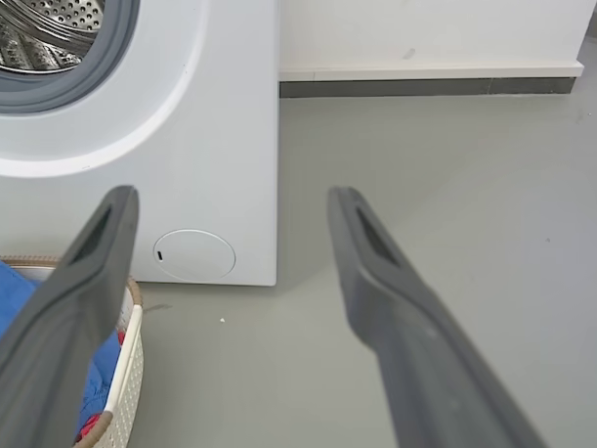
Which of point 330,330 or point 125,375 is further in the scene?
point 330,330

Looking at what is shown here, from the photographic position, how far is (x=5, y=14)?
749 millimetres

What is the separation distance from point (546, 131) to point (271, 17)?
847 mm

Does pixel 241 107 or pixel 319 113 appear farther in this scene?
pixel 319 113

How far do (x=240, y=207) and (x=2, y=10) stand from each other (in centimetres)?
58.3

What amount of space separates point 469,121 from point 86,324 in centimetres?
113.2

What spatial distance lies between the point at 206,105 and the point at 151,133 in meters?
0.075

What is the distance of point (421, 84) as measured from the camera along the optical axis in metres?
1.153

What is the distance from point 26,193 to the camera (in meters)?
0.574

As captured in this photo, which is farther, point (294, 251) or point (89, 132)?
point (294, 251)

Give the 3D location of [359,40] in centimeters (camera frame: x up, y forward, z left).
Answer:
(41.1, 107.4, -13.4)

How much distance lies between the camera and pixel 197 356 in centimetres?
66.7

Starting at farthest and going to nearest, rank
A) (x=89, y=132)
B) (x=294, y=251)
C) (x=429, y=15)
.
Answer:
(x=429, y=15) > (x=294, y=251) > (x=89, y=132)

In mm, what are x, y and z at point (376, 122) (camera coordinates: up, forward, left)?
(227, 1096, -171)

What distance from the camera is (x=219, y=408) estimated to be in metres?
0.619

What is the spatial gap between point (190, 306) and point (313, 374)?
7.97 inches

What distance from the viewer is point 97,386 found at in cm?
50.7

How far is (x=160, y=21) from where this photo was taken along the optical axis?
44.7cm

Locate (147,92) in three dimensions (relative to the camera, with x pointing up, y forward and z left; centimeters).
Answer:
(14.4, 50.0, 16.6)

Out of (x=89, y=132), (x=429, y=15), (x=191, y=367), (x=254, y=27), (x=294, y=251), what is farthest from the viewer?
(x=429, y=15)

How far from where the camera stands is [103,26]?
446 mm

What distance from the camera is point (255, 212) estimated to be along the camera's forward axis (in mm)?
611

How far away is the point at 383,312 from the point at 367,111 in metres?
1.089
